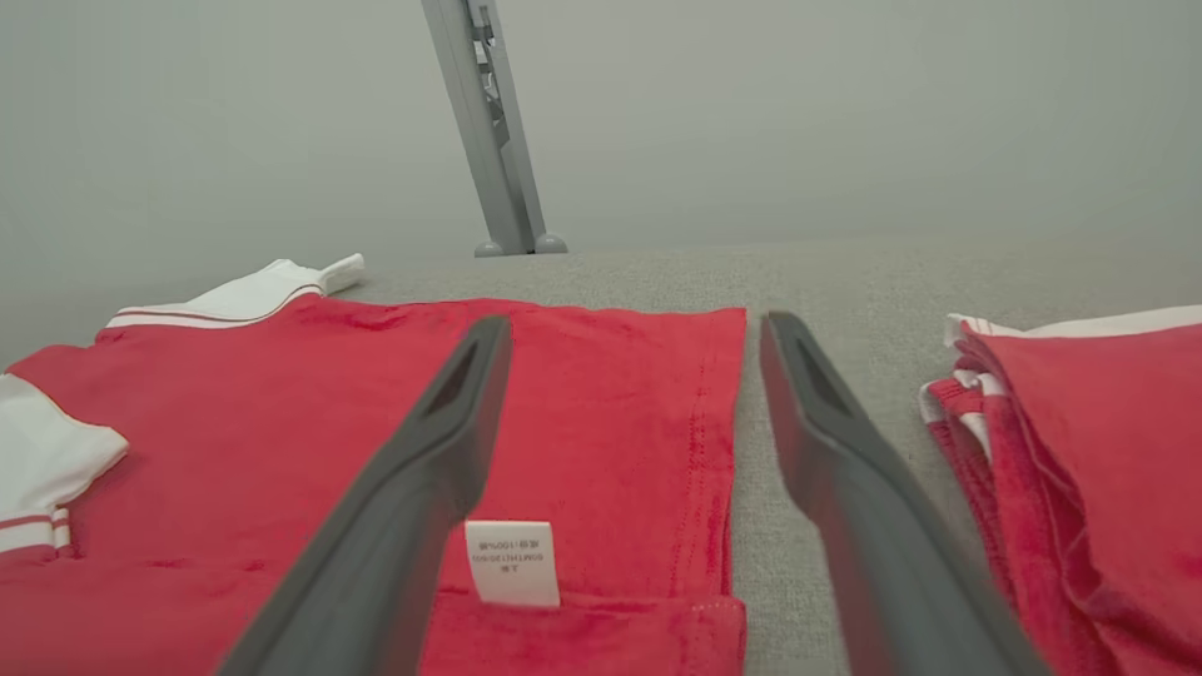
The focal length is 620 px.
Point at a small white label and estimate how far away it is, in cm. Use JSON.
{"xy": [508, 543], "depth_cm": 17.9}
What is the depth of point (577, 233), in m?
0.752
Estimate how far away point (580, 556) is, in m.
0.212
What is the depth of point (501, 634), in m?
0.186
